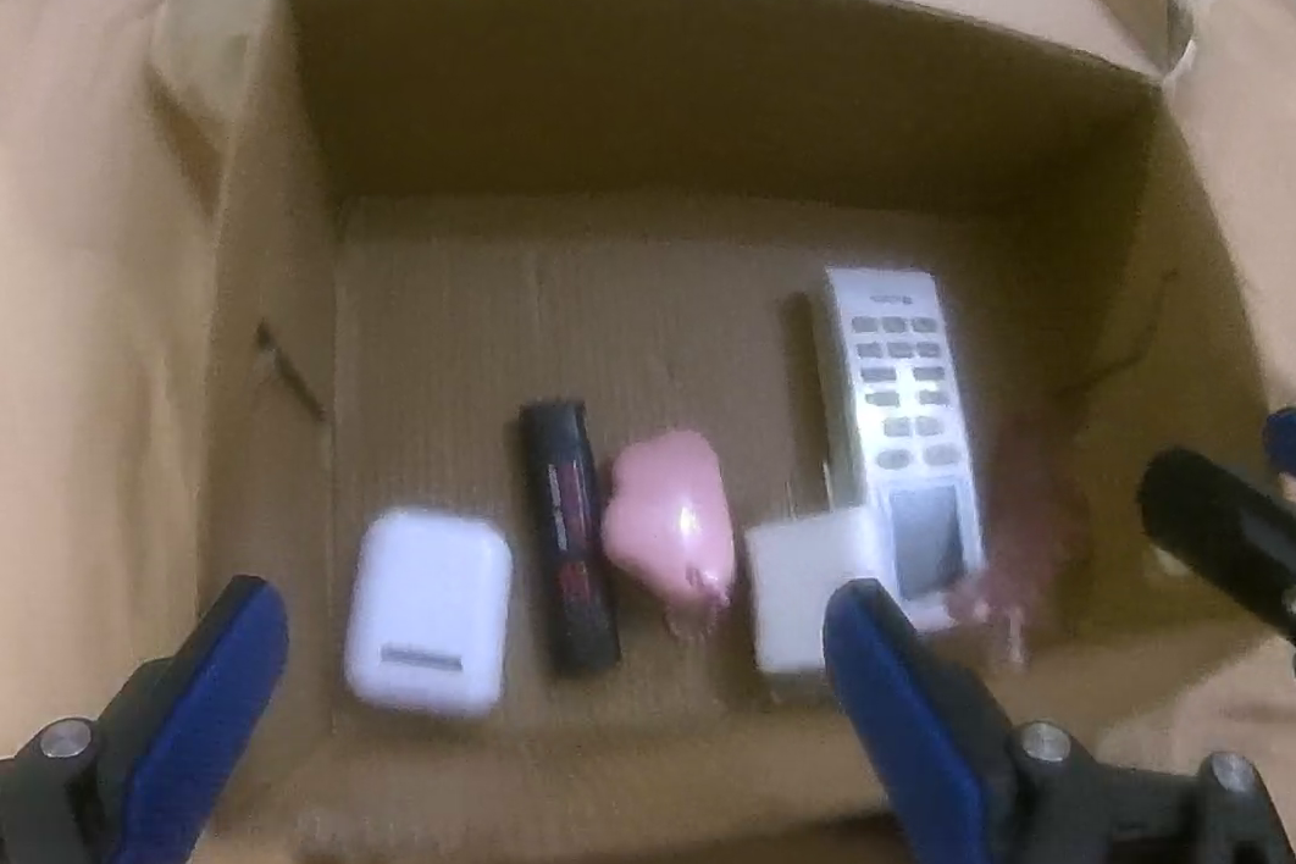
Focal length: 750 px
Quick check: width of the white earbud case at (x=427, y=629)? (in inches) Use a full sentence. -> From the image, the width of the white earbud case at (x=427, y=629) is estimated at 1.7in.
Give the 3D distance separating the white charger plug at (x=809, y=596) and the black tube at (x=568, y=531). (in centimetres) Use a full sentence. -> The real-world distance between the white charger plug at (x=809, y=596) and the black tube at (x=568, y=531) is approximately 7.1cm.
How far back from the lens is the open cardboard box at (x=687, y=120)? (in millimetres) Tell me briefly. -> The open cardboard box at (x=687, y=120) sits 222mm from the camera.
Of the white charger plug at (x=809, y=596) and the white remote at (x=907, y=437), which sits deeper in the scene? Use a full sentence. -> Of the white charger plug at (x=809, y=596) and the white remote at (x=907, y=437), the one with the larger depth is the white remote.
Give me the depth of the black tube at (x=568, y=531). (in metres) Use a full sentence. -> The z-distance from the camera to the black tube at (x=568, y=531) is 0.212m.
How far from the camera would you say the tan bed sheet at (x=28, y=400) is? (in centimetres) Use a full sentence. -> Measured from the camera, the tan bed sheet at (x=28, y=400) is 21.7cm away.
